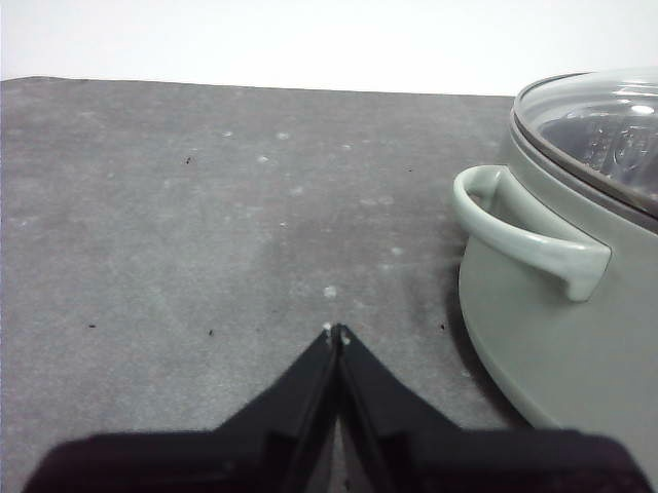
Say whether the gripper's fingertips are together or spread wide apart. The gripper's fingertips are together.
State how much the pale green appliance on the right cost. The photo doesn't show what the pale green appliance cost, so I can't tell.
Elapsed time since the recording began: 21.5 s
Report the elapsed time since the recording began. The elapsed time since the recording began is 21.5 s.
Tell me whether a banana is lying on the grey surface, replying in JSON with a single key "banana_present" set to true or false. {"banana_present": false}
depth of the lid at pixel column 602, row 127
(in centimeters) Round it. Reply in plain English. It's about 30 centimetres away.
How far from the lid at pixel column 602, row 127 is the spot at pixel column 631, row 58 in centimeters? Round it. Reply in plain English. Looks like 58 centimetres.
